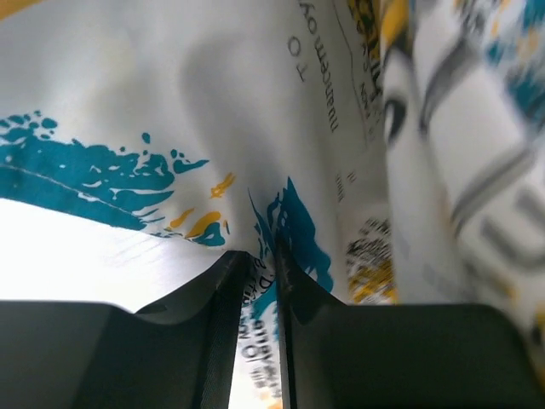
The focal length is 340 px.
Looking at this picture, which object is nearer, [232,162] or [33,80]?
[33,80]

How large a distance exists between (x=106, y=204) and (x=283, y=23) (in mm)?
78

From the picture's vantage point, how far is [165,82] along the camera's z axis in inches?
3.62

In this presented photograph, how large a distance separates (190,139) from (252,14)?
0.039m

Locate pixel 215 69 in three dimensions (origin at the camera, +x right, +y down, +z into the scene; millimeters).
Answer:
(-16, -39, 94)

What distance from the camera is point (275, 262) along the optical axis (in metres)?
0.127

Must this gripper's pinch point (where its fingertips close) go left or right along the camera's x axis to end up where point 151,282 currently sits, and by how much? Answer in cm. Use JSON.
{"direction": "left", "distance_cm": 4.1}

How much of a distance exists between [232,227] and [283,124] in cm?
4.2

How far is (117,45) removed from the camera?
3.42 inches

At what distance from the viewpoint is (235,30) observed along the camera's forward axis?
0.296ft

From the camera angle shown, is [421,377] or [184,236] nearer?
[421,377]

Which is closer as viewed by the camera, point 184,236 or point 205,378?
point 205,378

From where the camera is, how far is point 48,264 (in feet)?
0.390

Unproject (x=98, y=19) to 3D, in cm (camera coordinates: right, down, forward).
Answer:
(-4.4, -4.8, 8.4)

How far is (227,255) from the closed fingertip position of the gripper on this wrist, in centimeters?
3.0

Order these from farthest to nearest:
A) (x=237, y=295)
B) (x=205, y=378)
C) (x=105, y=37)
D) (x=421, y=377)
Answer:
(x=237, y=295) → (x=105, y=37) → (x=205, y=378) → (x=421, y=377)

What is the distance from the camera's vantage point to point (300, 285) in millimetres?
92

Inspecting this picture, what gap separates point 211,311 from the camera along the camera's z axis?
0.238ft

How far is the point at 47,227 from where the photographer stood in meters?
0.111

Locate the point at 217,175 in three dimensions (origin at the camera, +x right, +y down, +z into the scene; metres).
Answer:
(-0.018, -0.010, 0.111)

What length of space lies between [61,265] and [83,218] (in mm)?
23

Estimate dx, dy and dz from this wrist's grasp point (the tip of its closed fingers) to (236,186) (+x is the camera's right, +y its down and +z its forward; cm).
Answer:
(-0.6, -2.4, -3.4)

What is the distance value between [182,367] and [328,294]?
0.043 m

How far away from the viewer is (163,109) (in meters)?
0.095

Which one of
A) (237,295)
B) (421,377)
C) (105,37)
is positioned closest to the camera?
(421,377)

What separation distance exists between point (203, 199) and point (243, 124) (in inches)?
1.17
